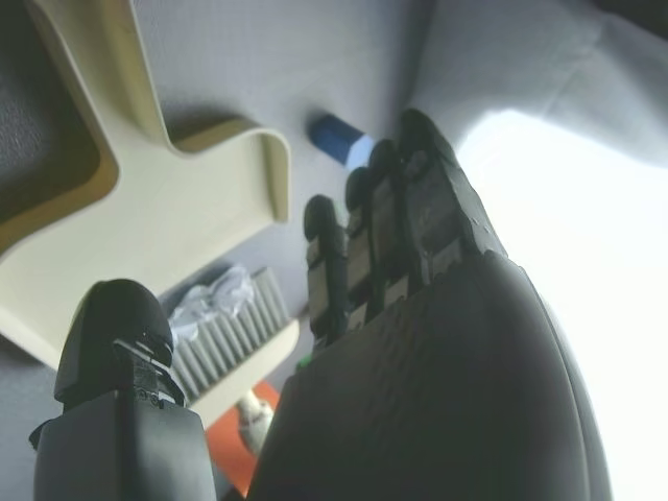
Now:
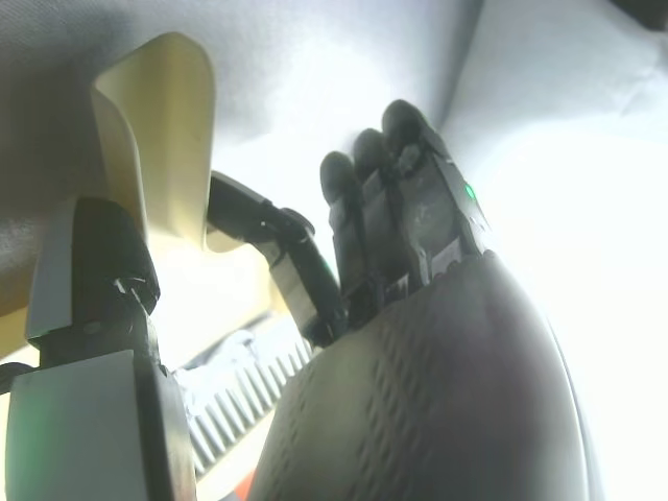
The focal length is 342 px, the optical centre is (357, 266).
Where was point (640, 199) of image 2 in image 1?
[582, 173]
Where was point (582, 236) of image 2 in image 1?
[534, 208]
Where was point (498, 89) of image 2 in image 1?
[458, 64]
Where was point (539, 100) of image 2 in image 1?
[493, 76]
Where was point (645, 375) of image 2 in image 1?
[591, 341]
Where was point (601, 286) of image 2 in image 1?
[551, 256]
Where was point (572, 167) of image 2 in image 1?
[523, 142]
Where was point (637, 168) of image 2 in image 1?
[578, 143]
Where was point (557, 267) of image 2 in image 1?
[513, 239]
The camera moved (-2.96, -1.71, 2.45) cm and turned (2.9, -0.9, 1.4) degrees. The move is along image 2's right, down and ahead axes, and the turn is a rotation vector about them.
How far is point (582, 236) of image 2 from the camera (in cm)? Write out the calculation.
Match in image 1: (534, 208)
Lens distortion: small
Without the rotation = (534, 208) rotated by (-2.9, 0.9, -1.4) degrees = (538, 221)
Disparity in x = 538 − 582 = -44 px
Pixels from centre = 538 − 357 = 181 px
Depth = (focal length × move right − pixels from centre × move ahead) / disparity = (342 × (-2.96) − 181 × 2.45) / (-44) = (-1012.32 − 443.45) / (-44) = -1455.77 / (-44) = 33.1 cm
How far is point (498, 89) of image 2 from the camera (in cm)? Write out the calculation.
Match in image 1: (458, 64)
Lens distortion: small
Without the rotation = (458, 64) rotated by (-2.9, 0.9, -1.4) degrees = (456, 83)
Disparity in x = 456 − 498 = -42 px
Pixels from centre = 456 − 357 = 99 px
Depth = (focal length × move right − pixels from centre × move ahead) / disparity = (342 × (-2.96) − 99 × 2.45) / (-42) = (-1012.32 − 242.55) / (-42) = -1254.87 / (-42) = 29.9 cm
